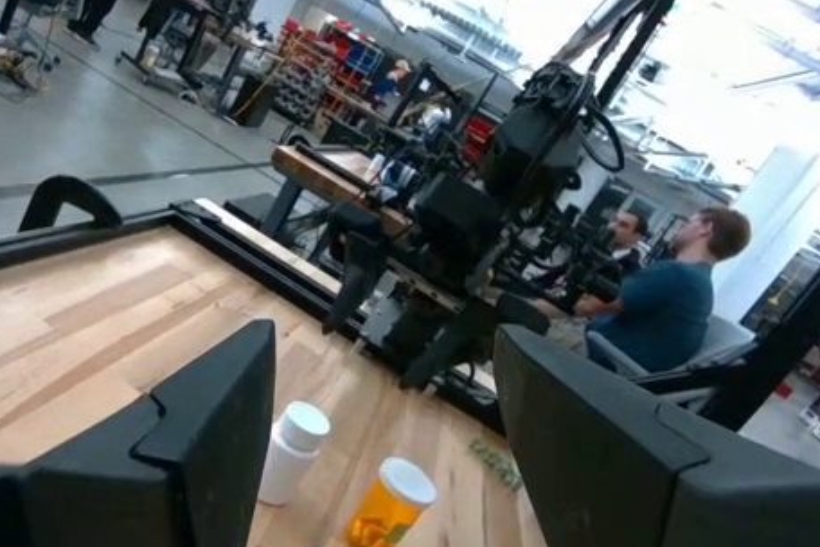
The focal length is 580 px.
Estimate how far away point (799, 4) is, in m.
4.144
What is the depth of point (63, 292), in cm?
55.2
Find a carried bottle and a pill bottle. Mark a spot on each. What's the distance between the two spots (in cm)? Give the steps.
Carried bottle: at (303, 427), depth ≈ 42.6 cm
Pill bottle: at (401, 492), depth ≈ 41.8 cm
Offset across the image ≈ 8.4 cm
Depth offset = 42.6 − 41.8 = 0.8 cm
Straight-line distance = √(offset across the image² + depth offset²) = √(8.4² + 0.8²) = 8.4 cm
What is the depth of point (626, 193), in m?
4.854
